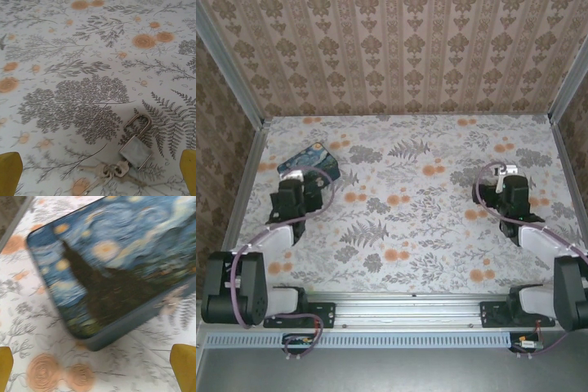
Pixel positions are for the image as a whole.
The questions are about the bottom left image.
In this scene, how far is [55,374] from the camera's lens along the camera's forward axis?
165 mm

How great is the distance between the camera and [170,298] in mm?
133

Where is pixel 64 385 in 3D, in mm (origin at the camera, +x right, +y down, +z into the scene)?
(-34, 94, 160)

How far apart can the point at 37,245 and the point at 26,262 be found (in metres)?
0.109

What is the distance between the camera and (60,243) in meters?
0.150

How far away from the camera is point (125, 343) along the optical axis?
17.4 cm

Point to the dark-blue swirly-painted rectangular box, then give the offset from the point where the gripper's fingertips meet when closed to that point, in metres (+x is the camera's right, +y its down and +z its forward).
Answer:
(119, 265), offset (0.022, -0.058, 0.038)

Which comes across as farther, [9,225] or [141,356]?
[9,225]

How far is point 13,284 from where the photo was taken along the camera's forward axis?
228mm

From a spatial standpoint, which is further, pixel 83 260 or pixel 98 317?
pixel 83 260

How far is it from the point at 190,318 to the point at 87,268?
129mm

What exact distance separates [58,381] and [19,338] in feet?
0.234

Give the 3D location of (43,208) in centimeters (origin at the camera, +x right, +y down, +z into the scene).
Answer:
(-11.0, -17.2, 31.1)

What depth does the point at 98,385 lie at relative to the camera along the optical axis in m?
0.157

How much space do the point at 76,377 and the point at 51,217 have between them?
0.896ft

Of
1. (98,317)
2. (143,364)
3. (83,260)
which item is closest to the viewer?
(98,317)

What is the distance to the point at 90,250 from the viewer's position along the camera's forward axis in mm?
142

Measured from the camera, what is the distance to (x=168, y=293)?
0.393 ft
